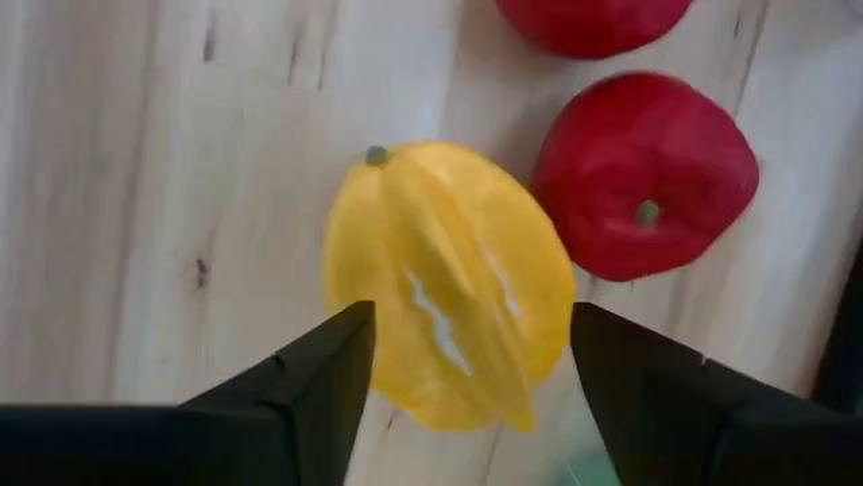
Which way, right or left in the camera view, would the yellow fruit located at x=445, y=250 need to slide to close the horizontal gap with the dark red wrinkled fruit located at x=645, y=184? Answer: right
Would denying that the dark red wrinkled fruit located at x=645, y=184 is to the right of the yellow fruit located at x=445, y=250 be a mistake? Answer: yes
